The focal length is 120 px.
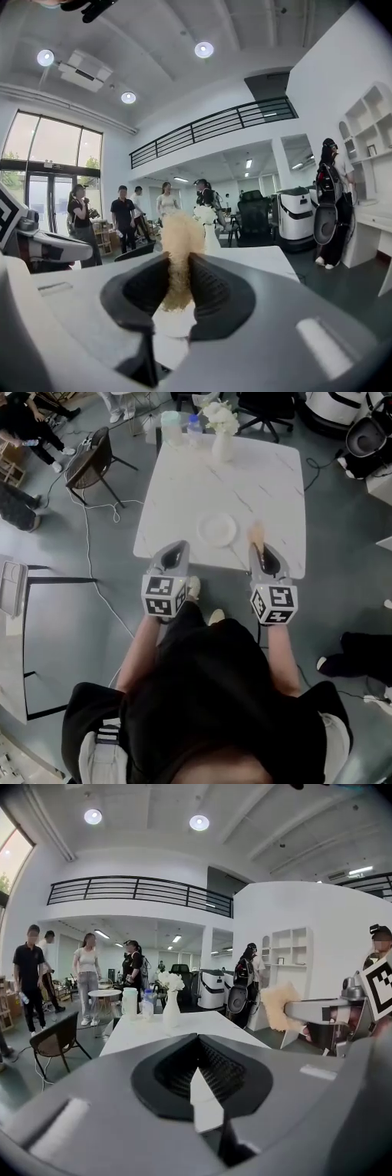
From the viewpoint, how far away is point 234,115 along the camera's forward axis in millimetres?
2949

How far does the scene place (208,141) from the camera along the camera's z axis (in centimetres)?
317.0

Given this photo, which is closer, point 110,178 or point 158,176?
point 110,178

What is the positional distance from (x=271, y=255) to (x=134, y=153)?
5457 mm

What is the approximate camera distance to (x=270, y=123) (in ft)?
8.21

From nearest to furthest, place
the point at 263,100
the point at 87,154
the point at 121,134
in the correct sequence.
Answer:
the point at 263,100 → the point at 87,154 → the point at 121,134

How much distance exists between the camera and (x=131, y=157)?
451.7 cm

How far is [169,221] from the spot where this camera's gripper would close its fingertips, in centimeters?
2.9

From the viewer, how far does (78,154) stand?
2.74 metres

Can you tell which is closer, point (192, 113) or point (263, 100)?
point (263, 100)

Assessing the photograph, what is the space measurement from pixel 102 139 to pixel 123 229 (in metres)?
3.96

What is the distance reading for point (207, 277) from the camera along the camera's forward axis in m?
0.07

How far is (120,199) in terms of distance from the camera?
212.8 centimetres

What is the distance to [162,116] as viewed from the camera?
3863 millimetres

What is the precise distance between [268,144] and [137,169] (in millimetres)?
4627

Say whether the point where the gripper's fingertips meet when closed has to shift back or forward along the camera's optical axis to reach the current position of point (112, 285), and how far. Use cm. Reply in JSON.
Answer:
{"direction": "back", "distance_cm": 6.1}

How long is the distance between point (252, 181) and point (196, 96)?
4.45 metres

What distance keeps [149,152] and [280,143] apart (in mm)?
4324

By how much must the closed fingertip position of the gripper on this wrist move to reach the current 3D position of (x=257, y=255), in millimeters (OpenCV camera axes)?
(363, 272, 460)

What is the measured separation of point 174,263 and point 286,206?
7.465 feet

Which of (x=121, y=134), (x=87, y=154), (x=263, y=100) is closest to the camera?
(x=263, y=100)

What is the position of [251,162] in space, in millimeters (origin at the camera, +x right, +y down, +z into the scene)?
(2112, -1243, 4147)

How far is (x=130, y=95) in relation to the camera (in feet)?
9.27

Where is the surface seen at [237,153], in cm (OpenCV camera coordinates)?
(128.6, -130.6, 342.7)

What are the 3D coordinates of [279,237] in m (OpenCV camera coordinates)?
(1.481, 0.719, 1.773)

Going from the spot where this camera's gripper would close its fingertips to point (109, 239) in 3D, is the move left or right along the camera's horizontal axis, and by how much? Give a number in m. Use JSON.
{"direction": "left", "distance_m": 2.245}

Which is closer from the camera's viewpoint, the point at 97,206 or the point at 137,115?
the point at 97,206
